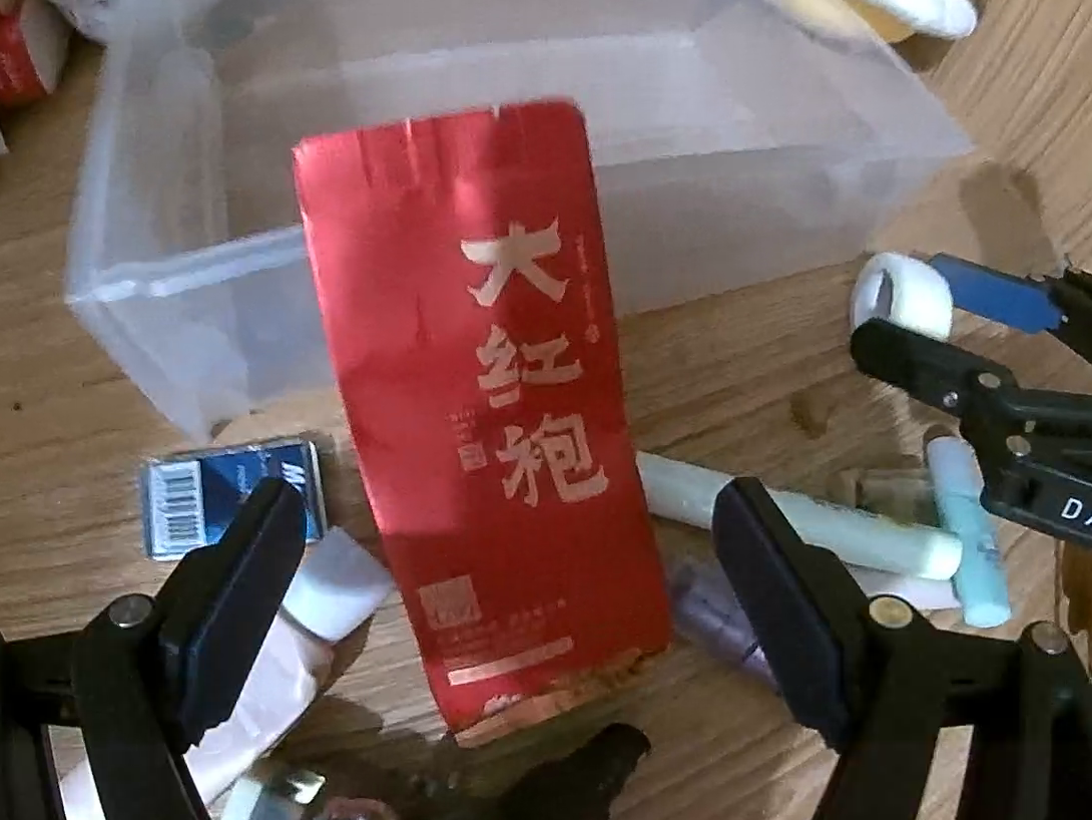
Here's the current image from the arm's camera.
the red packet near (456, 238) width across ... 5.3 cm
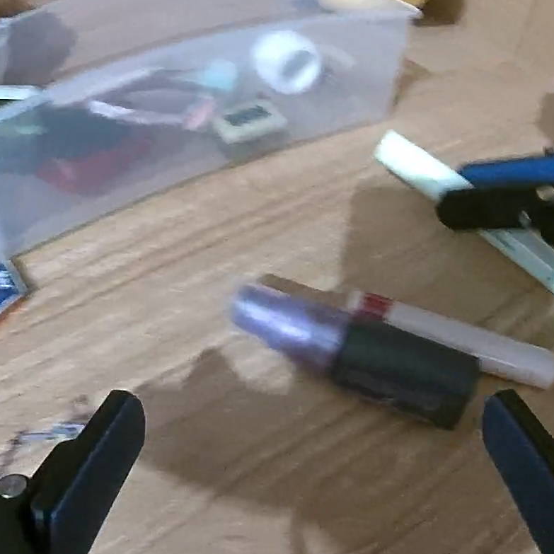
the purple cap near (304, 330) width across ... 2.0 cm
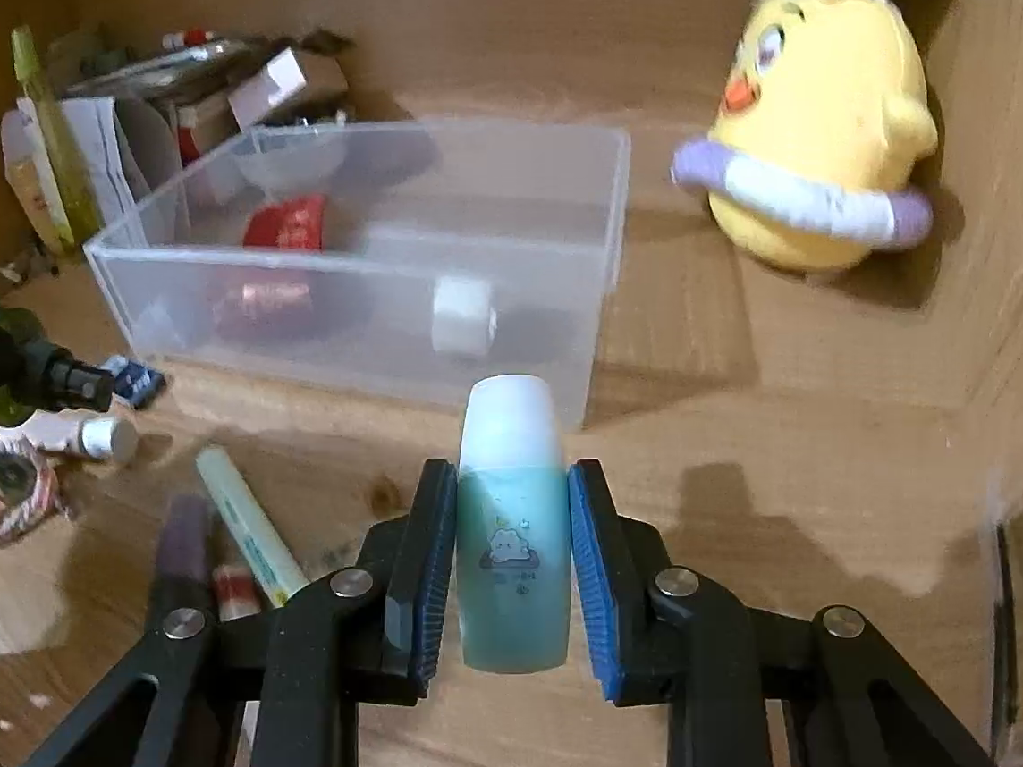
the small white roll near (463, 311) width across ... 2.4 cm
